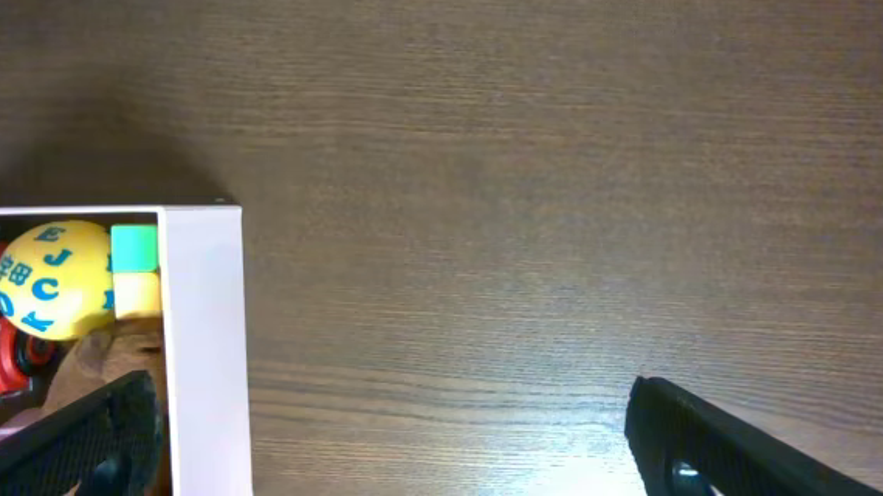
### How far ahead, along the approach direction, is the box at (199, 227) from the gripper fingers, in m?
0.148 metres

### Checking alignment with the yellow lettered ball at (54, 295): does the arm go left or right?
Left

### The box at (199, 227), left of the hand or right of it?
Left

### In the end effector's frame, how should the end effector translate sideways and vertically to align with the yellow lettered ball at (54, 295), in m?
Left by 0.172 metres, down by 0.068 metres

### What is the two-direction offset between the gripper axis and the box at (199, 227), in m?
Left by 0.099 metres, down by 0.036 metres

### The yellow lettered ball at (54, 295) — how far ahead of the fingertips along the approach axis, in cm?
13.5 centimetres

